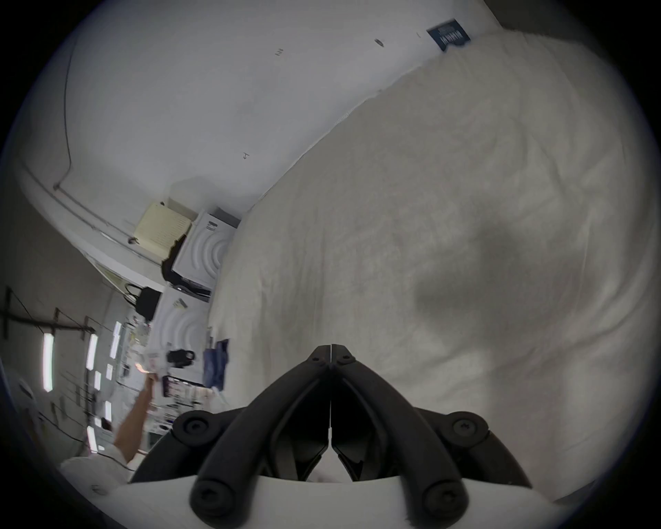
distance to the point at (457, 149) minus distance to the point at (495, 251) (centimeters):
7.1
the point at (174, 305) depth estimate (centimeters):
98.5
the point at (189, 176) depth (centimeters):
116.1
